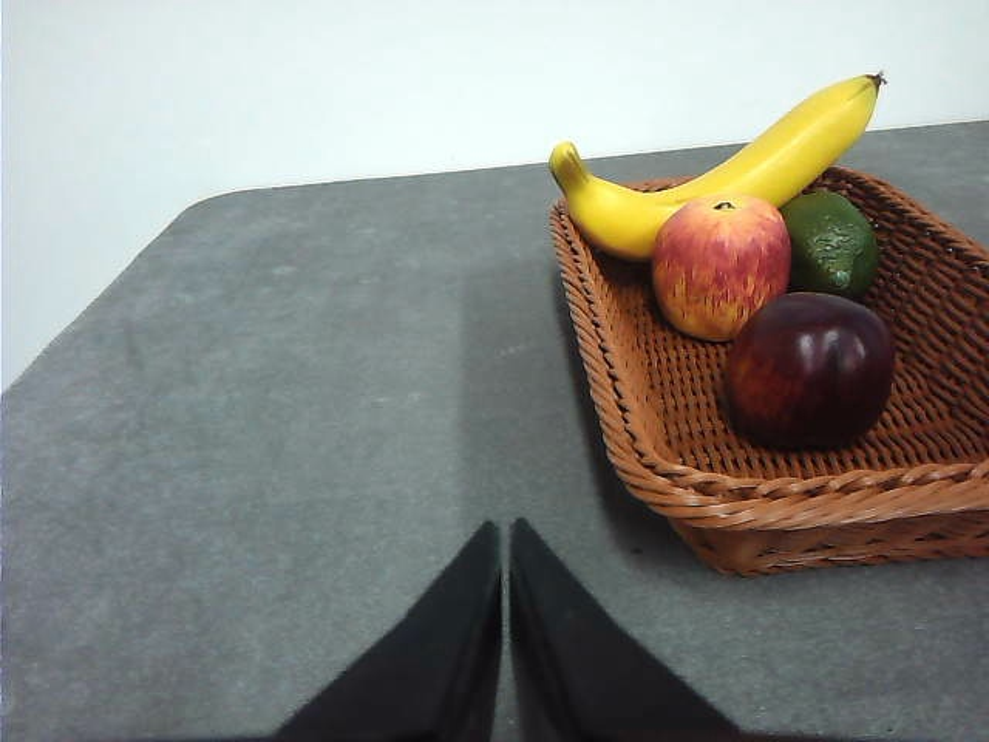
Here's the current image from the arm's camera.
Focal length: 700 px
<question>How wide is the peach-like fruit where the fingers would close on it in millimeters? Format: JSON</question>
<answer>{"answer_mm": 68}</answer>
<question>Hey, which is nearer the camera, the basket or the peach-like fruit? Format: JSON</question>
<answer>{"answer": "basket"}</answer>
<question>what is distance between the basket at pixel (x=804, y=495) and the peach-like fruit at pixel (x=722, y=263)
In millimeters, please. Format: JSON</question>
<answer>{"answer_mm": 161}</answer>
